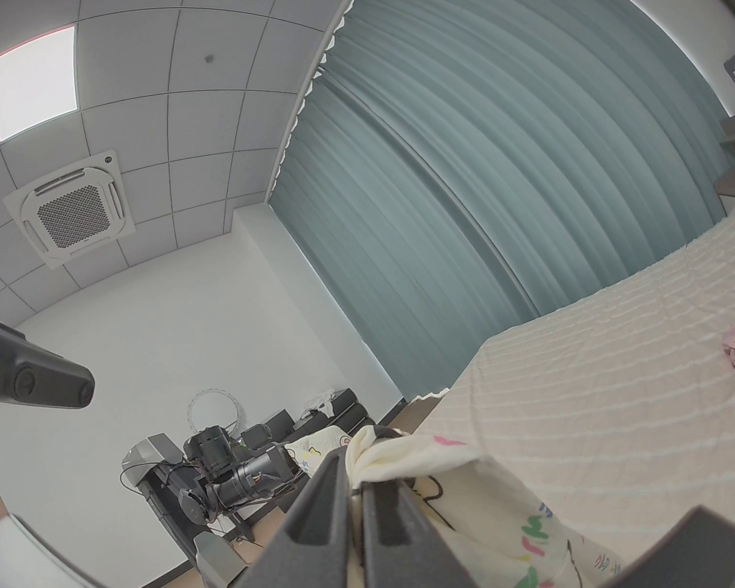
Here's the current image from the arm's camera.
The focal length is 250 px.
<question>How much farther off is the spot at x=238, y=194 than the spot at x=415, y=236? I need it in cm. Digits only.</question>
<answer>69</answer>
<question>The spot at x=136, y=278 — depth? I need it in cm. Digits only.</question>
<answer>204</answer>
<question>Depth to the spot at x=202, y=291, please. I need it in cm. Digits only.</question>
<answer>237</answer>
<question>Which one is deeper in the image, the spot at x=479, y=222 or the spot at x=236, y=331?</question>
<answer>spot at x=236, y=331</answer>
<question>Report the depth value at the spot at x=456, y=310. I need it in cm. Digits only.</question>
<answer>179</answer>
